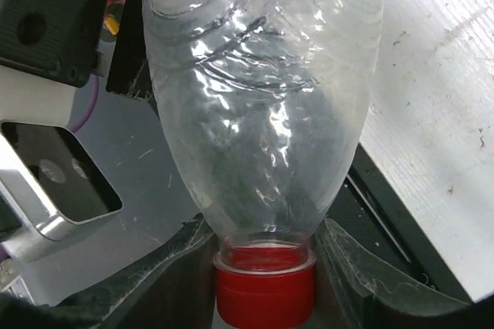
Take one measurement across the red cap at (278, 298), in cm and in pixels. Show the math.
Real size ≈ 2.8 cm
Endpoints: (217, 302), (314, 296)
Size in the image = √((314 − 217)² + (302 − 296)²) = 97 px
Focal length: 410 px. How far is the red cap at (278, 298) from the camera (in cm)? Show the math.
Depth = focal length × real size / size in the image = 410 × 2.8 / 97 = 11.8 cm
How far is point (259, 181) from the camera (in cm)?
12.0
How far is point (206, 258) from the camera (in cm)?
11.2
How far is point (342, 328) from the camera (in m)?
0.083
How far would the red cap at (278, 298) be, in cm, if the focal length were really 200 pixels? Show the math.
Depth = focal length × real size / size in the image = 200 × 2.8 / 97 = 5.8 cm
